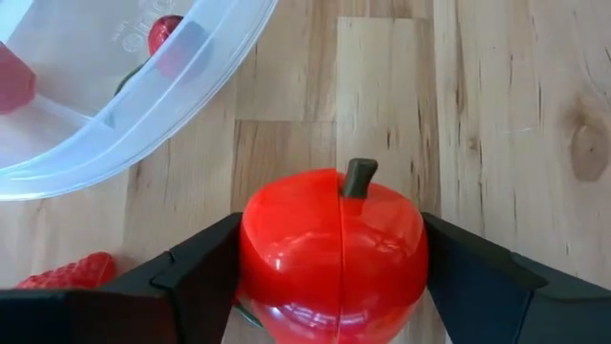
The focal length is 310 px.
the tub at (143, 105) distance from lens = 86mm
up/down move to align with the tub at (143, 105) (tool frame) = up by 44mm
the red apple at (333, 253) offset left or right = left by 4mm
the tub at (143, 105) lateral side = left
